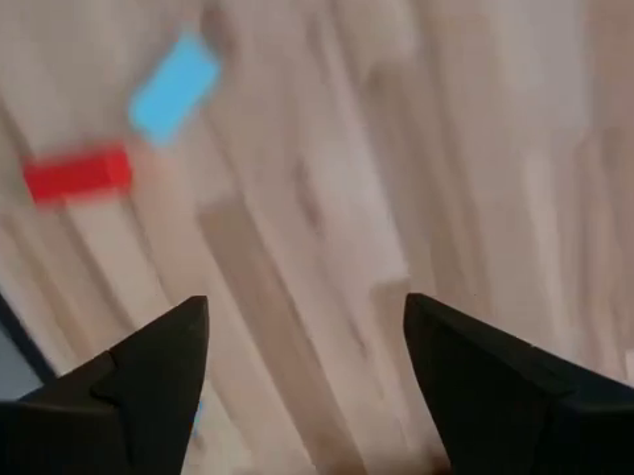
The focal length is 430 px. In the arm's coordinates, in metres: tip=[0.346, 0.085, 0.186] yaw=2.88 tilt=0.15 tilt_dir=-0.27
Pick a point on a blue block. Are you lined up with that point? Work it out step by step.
Blue block: pixel (167, 98)
Spot straight below the gripper: (330, 167)
Error right in the picture: about -0.103 m
Error up in the picture: about 0.044 m
Picture right, in the arm's axes = (cos(yaw), sin(yaw)) = (cos(2.88), sin(2.88)) = (-0.966, 0.259)
Picture up, in the arm's axes = (-sin(yaw), cos(yaw)) = (-0.259, -0.966)
Move = error right * picture right + error up * picture up = -0.103 * (-0.966, 0.259) + 0.044 * (-0.259, -0.966) = (0.088, -0.069) m
New position = tip + move = (0.346, 0.085) + (0.088, -0.069) = (0.434, 0.016) m
Distance to move = sqrt(0.088^2 + (-0.069)^2) = 0.112 m
Lined up (within 0.02 m)? 0.112 >= 0.02, so no
